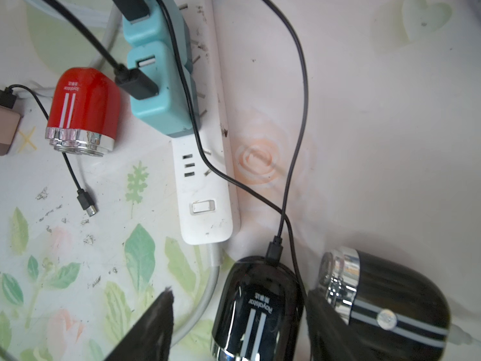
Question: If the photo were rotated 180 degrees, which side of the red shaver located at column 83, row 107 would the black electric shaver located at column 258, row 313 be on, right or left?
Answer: Left.

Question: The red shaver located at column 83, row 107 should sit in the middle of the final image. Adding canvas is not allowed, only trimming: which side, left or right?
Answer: Right.

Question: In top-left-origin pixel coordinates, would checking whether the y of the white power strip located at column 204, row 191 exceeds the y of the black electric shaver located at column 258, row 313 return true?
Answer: No.

